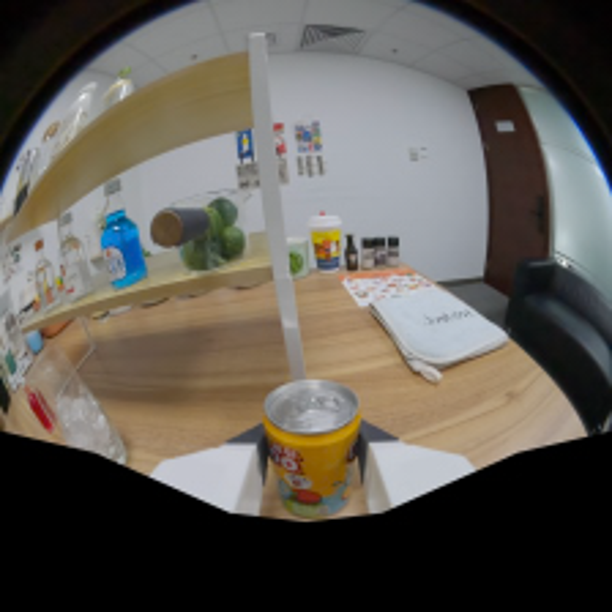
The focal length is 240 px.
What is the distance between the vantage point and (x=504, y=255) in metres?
1.910

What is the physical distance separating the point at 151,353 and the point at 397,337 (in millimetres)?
399

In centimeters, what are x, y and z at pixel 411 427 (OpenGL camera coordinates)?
(10.2, -11.6, -19.4)

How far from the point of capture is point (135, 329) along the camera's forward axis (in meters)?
0.443

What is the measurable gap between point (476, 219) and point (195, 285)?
9.424 feet

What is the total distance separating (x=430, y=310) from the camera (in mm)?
360

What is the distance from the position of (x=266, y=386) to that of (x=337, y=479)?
18.4 cm

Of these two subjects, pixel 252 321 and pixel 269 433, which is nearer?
pixel 269 433

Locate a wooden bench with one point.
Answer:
(206, 370)

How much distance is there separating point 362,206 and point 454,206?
3.486 feet

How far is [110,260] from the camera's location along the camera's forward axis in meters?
0.145

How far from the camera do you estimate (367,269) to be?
2.069 feet

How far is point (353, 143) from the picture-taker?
1.630 metres

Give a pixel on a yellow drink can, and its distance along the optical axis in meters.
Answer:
(312,449), 0.089 meters

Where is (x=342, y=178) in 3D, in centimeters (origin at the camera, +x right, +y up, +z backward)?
(30.5, 106.9, -176.2)

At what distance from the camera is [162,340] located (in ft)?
1.290

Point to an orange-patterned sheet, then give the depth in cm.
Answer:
(383, 285), 51.7 cm

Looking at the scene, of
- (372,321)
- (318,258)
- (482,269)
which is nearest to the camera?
(372,321)

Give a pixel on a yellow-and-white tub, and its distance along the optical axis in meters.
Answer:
(326, 247), 0.586 meters

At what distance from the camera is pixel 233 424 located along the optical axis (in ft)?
0.725

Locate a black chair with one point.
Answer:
(561, 321)

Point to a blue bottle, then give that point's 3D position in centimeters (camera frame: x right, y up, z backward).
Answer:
(124, 247), at (-15.0, 5.0, -14.9)

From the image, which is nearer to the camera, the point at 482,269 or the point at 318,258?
the point at 318,258
